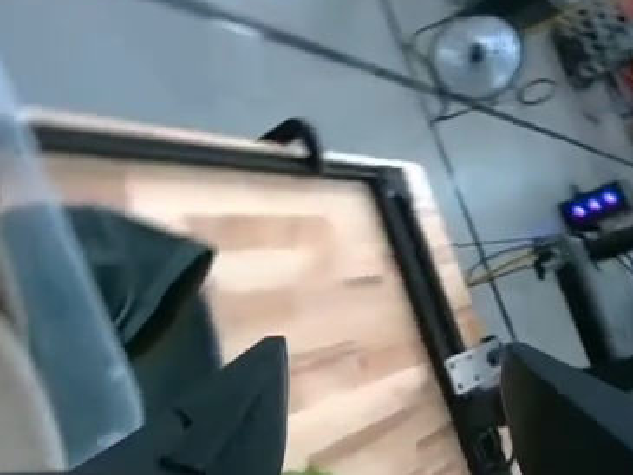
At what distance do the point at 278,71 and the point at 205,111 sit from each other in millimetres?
521

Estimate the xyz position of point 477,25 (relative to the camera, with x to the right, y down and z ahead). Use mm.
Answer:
(856, -1122, 2974)

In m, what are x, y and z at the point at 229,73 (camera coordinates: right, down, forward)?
(-0.314, -0.598, 2.114)

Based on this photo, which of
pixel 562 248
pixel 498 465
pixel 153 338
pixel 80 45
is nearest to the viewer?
pixel 153 338

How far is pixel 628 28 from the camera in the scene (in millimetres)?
4396

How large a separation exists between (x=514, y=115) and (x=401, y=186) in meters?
3.581

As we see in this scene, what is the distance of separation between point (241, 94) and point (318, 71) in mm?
567

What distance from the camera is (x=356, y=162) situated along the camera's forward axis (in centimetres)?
80.9

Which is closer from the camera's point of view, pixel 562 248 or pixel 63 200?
pixel 63 200

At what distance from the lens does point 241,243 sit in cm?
60.6

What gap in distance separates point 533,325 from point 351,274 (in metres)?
2.543

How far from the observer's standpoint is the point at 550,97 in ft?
15.311

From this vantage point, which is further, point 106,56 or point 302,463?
point 106,56

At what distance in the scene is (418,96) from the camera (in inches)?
125.80

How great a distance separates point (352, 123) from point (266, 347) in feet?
8.326

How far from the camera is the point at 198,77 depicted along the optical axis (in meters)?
1.980

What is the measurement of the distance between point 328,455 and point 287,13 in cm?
233.4

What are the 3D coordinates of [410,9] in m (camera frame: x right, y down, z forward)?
(0.600, -1.445, 3.604)

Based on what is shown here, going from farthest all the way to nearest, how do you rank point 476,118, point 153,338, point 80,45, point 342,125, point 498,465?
point 476,118 → point 342,125 → point 80,45 → point 498,465 → point 153,338

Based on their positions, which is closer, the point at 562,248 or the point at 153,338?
the point at 153,338

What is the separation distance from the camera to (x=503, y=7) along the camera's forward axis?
3994 millimetres

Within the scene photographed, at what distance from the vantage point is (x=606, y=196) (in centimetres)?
385.9

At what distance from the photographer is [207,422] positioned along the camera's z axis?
7.1 cm
